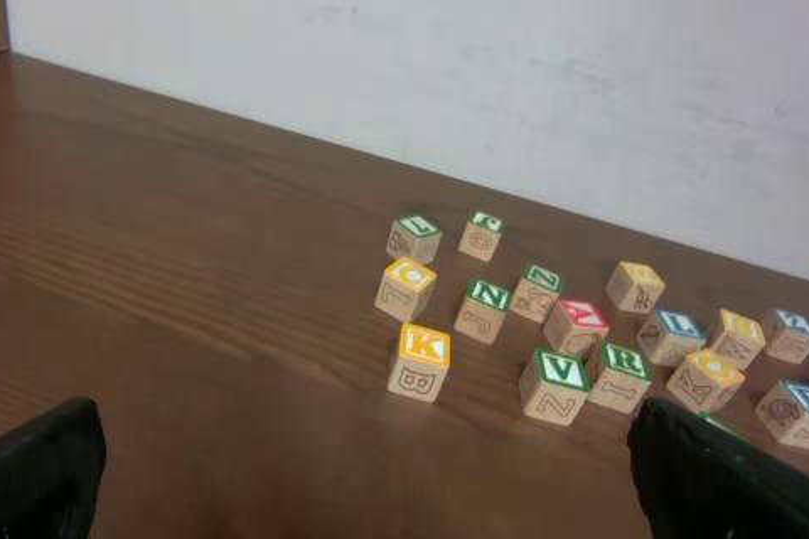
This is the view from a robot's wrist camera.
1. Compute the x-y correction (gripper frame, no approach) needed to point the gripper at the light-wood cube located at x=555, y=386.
113mm right, 147mm down
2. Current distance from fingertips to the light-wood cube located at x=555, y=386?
Roughly 257mm
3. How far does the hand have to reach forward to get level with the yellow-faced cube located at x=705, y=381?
Roughly 212mm
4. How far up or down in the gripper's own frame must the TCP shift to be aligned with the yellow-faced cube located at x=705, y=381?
173mm down
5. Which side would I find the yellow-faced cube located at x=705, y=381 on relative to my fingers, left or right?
Right
